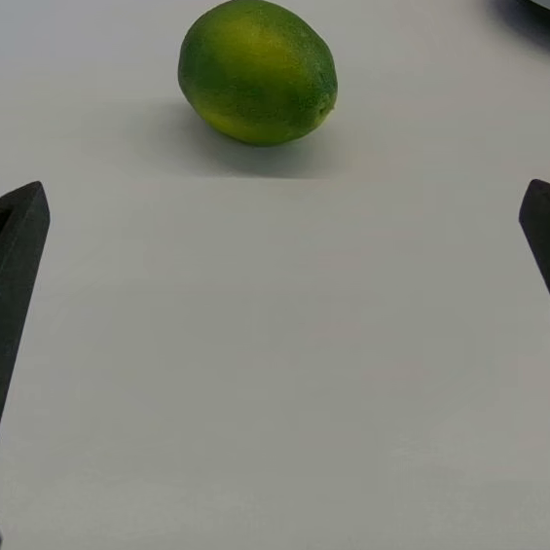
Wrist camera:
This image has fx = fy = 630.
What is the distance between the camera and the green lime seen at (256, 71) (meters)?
0.283 meters
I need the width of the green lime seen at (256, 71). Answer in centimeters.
7.4 centimeters
